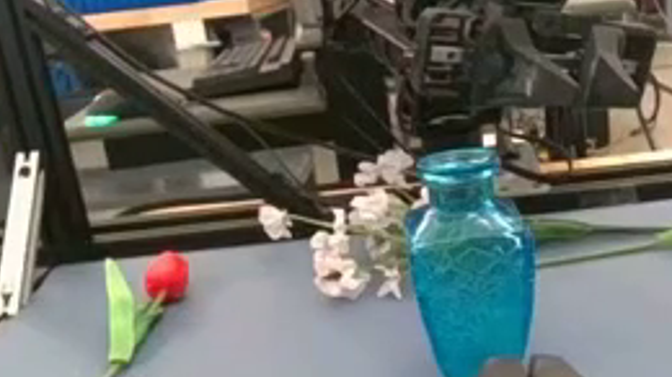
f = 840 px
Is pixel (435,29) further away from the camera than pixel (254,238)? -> no
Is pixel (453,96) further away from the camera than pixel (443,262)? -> yes
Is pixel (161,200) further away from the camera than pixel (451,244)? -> yes
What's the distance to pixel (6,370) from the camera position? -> about 54.7 centimetres
